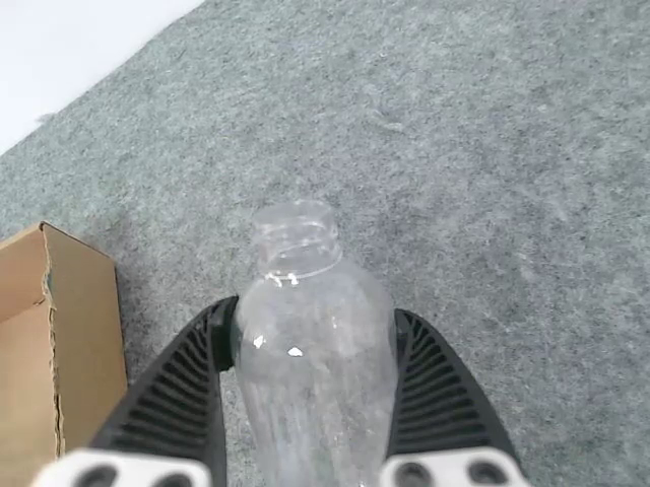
What's the range from the camera to pixel (x=21, y=67)?
Answer: Looking through the camera, pixel (x=21, y=67) is about 13.4 inches away.
How much depth separates pixel (x=438, y=447) from pixel (x=623, y=431)?
Answer: From the camera, pixel (x=623, y=431) is more distant than pixel (x=438, y=447) by 3.5 inches.
Estimate how far from the lens pixel (x=127, y=203) is.
Answer: Relative to the camera, pixel (x=127, y=203) sits at a depth of 12.4 inches.
